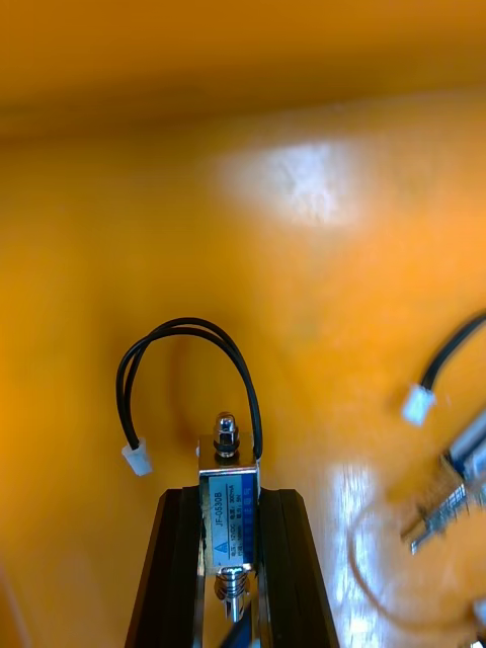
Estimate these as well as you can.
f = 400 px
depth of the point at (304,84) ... 0.093 m
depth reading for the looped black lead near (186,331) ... 0.106 m
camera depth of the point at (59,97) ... 0.094 m
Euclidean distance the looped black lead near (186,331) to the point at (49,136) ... 0.059 m
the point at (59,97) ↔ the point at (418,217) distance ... 0.092 m
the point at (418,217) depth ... 0.098 m
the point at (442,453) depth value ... 0.113 m
